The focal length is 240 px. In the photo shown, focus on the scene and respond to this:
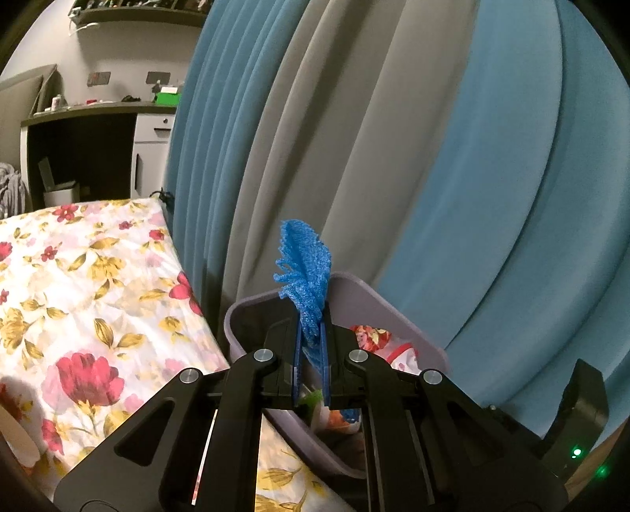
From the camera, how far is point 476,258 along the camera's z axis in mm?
243

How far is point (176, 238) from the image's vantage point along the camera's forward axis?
929mm

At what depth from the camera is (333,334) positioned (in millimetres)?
89

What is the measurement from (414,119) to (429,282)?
0.723 ft

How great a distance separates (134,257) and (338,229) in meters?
0.315

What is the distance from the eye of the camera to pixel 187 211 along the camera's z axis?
76.2cm

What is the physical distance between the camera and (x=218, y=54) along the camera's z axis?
537 millimetres

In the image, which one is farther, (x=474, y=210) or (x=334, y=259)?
(x=334, y=259)

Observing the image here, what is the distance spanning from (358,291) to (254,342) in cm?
17.5

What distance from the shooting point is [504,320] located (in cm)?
20.3

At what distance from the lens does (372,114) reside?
27.0 cm

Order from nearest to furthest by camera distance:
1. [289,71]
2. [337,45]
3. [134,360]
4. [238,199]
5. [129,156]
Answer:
1. [134,360]
2. [337,45]
3. [289,71]
4. [238,199]
5. [129,156]

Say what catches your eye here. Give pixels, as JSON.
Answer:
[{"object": "floral bedspread", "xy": [87, 299]}, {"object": "blue foam fruit net", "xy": [305, 280]}]

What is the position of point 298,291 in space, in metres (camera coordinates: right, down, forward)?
(-0.005, 0.017, 0.098)

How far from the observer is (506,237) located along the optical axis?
210mm

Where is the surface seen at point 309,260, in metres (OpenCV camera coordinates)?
(-0.001, 0.004, 0.109)

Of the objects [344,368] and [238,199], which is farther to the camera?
[238,199]

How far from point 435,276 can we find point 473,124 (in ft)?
0.696
